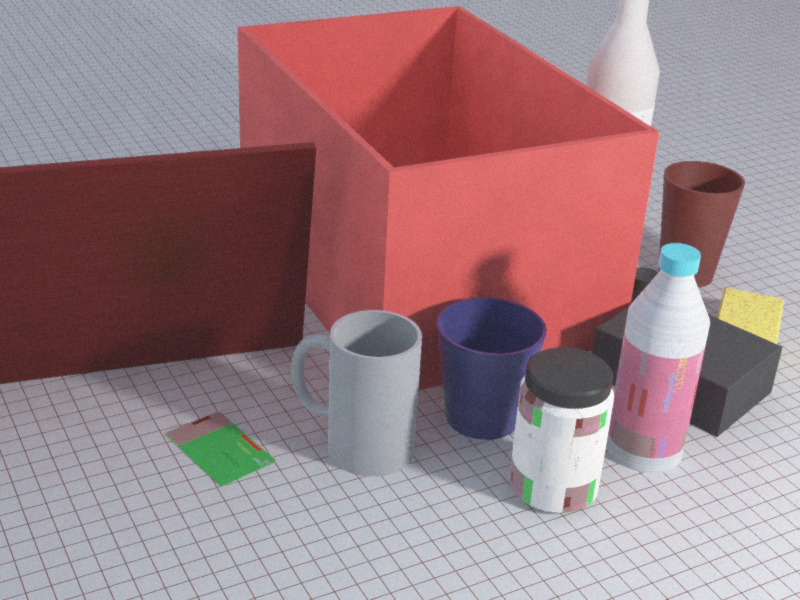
Q: From this photo, how wide is the jar, in centimeters? Number only.
A: 6.9
Q: Edge to edge, how wide is the bottle at column 659, row 366, in centimeters? Number only.
A: 6.3
Q: The cup at column 484, row 375 from the bottle at column 659, row 366, distance, in centimeters? Number only.
A: 13.9
Q: Estimate the distance from the camera to the cup at column 484, row 375. Use centimeters. Number only.
A: 97.9
Q: The bottle at column 659, row 366, length end to end, in centimeters? Number only.
A: 19.5
